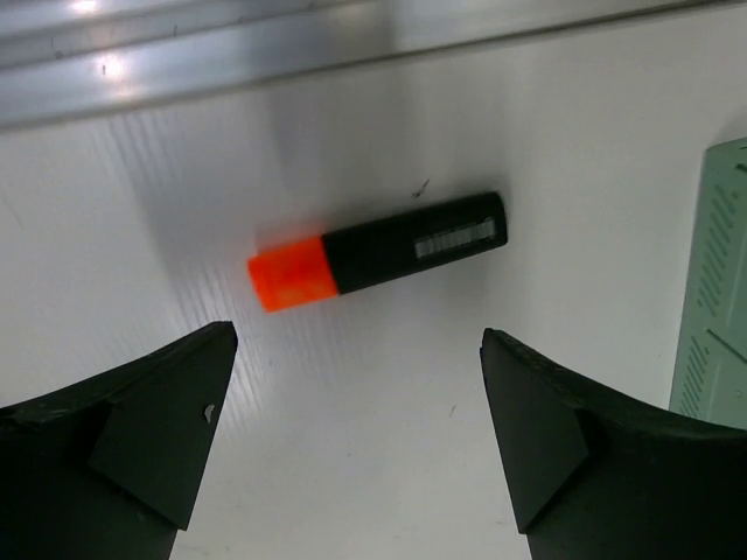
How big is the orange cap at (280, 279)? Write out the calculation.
Physical size ≈ 3.2 cm
Opposite edges: (254, 288), (328, 264)
Size in pixels = √((328 - 254)² + (288 - 264)²) = 78 px
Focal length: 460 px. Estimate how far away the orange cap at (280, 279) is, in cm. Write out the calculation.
Depth = focal length × physical size / size in pixels = 460 × 3.2 / 78 = 18.9 cm
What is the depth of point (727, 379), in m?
0.20
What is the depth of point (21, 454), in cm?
6.1
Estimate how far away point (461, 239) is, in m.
0.18
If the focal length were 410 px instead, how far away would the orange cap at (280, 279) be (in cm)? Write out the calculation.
Depth = focal length × physical size / size in pixels = 410 × 3.2 / 78 = 16.8 cm
